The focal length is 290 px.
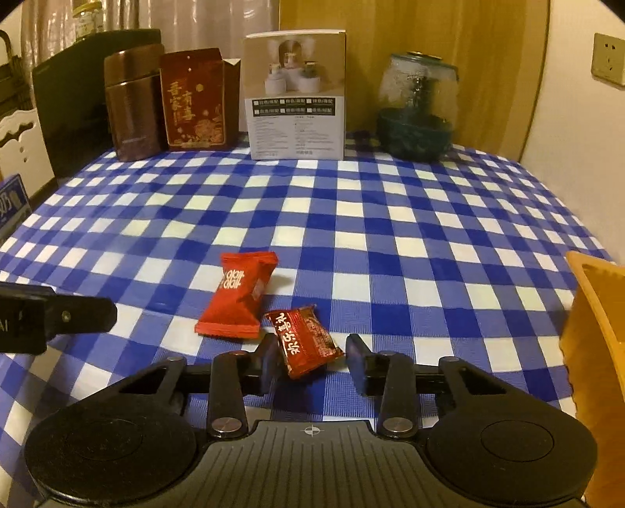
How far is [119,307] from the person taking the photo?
0.187 metres

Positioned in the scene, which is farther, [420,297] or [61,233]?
[61,233]

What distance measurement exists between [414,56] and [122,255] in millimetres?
432

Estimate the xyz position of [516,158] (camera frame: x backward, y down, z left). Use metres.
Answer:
(-0.476, -0.236, -0.435)

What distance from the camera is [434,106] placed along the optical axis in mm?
336

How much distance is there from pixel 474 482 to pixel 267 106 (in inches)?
15.82

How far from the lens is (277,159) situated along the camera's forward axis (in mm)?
387

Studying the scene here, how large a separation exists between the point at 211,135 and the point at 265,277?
320 mm

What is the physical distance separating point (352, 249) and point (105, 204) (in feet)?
1.007

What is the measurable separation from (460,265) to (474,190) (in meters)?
0.181

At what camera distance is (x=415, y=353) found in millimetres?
169

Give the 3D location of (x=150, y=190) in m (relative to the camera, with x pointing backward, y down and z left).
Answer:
(-0.321, -0.101, 0.204)

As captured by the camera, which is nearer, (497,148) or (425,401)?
(425,401)

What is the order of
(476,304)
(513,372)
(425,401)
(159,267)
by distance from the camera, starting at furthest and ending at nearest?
(159,267), (476,304), (513,372), (425,401)

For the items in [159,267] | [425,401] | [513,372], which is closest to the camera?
[425,401]

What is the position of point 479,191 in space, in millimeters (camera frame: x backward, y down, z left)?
(-343, -107, -230)

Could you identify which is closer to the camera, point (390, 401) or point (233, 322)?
point (390, 401)

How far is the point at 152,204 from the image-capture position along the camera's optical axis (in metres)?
0.295

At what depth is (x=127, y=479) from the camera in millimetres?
35

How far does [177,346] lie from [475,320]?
207 millimetres

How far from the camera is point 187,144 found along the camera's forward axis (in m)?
0.406

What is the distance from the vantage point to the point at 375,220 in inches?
10.92

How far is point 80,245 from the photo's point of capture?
0.778 ft
